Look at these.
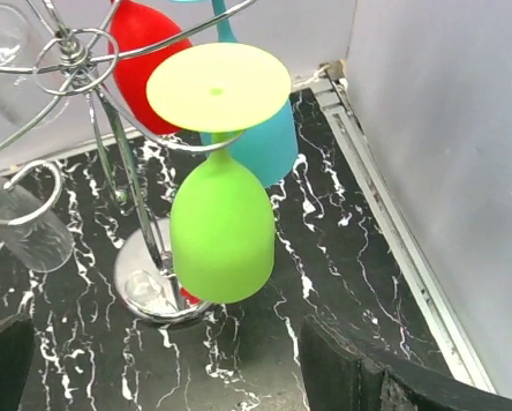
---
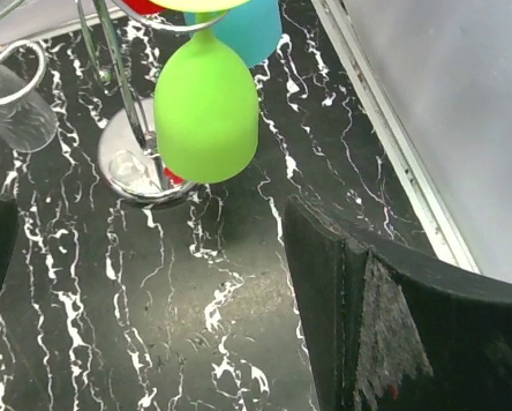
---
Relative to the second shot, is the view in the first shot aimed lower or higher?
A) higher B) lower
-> A)
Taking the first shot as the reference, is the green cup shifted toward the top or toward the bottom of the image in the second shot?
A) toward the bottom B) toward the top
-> B)
